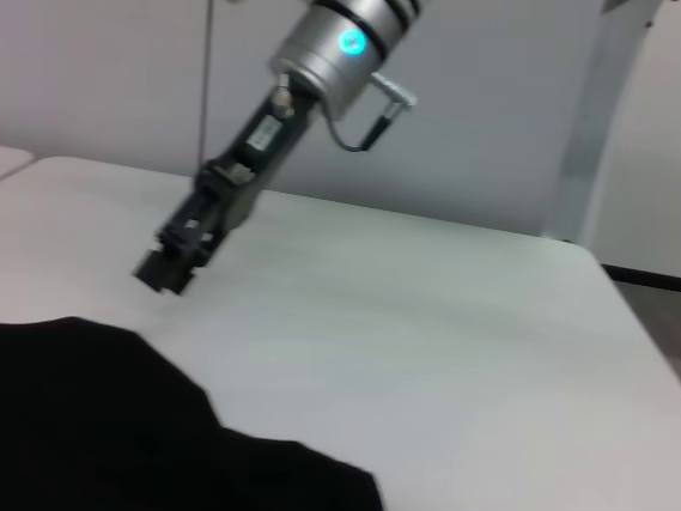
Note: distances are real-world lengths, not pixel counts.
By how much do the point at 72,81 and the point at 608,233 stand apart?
184.4 centimetres

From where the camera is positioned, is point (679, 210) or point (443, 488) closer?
point (443, 488)

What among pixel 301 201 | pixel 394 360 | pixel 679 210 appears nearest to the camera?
pixel 394 360

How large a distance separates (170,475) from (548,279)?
42.5 cm

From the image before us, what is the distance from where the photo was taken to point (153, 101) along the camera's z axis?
779mm

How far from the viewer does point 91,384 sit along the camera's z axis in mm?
390

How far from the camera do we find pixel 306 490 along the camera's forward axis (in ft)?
1.115

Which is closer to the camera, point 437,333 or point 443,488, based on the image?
point 443,488

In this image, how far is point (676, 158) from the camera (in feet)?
7.038

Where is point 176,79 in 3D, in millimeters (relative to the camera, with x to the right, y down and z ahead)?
(-174, -187, 769)

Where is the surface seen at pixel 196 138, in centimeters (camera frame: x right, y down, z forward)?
(-15.7, -12.8, 79.2)

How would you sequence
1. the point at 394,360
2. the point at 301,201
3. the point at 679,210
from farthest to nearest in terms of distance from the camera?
the point at 679,210
the point at 301,201
the point at 394,360

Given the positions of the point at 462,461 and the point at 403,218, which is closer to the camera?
the point at 462,461

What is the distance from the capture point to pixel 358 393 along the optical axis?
0.443 metres

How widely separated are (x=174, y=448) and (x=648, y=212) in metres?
2.123

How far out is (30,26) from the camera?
29.72 inches

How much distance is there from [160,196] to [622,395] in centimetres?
44.6

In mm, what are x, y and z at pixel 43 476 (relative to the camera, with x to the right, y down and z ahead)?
(-133, 99, 326)

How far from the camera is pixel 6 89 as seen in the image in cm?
78.1

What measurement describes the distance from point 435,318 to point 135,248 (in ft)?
0.804

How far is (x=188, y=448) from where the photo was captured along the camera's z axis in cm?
35.4

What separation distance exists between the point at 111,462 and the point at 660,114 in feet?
6.840

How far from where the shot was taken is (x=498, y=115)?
30.24 inches
